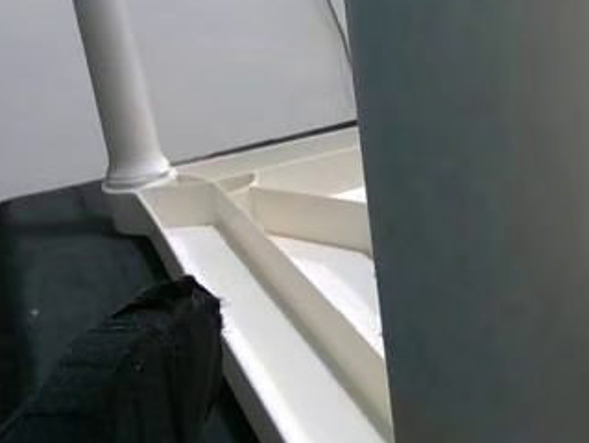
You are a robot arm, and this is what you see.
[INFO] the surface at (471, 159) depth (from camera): 0.079 metres
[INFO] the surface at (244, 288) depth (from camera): 0.366 metres
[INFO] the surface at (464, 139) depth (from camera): 0.078 metres
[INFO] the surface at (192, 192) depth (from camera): 0.486 metres
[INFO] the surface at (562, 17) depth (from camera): 0.080 metres
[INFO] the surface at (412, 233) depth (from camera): 0.085 metres
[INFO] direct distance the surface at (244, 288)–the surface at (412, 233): 0.284 metres
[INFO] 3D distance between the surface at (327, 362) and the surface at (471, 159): 0.212 metres
